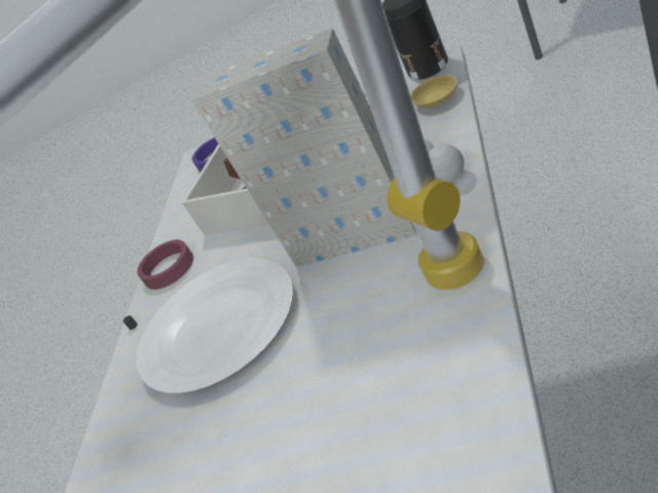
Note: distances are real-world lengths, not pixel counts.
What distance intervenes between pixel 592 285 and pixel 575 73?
38.13 inches

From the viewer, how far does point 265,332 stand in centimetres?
103.3

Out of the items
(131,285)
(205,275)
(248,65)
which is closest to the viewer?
(248,65)

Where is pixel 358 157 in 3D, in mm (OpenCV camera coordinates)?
(38, -115, 993)

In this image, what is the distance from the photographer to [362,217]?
1.06 metres

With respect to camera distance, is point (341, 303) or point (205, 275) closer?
point (341, 303)

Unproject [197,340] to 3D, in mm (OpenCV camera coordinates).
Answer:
(-187, 135, 1099)

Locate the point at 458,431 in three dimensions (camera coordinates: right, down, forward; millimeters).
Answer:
(134, 192, 797)

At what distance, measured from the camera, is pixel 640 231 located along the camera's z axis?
6.091ft

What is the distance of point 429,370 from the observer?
2.874 feet

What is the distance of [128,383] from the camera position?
1101 mm

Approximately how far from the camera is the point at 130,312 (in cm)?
123.9

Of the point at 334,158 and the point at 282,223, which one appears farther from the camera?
the point at 282,223

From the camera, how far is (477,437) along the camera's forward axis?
2.565ft

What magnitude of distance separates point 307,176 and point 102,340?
170.4 centimetres

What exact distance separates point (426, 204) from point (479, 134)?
366 millimetres

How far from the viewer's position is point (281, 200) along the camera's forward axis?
1055 millimetres

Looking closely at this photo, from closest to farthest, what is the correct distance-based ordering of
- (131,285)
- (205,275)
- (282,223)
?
1. (282,223)
2. (205,275)
3. (131,285)

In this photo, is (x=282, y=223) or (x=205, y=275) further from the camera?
(x=205, y=275)

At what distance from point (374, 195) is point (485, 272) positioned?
0.602 ft

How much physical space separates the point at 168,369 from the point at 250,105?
0.39 m

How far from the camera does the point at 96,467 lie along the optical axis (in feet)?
3.27

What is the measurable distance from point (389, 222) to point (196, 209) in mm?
375
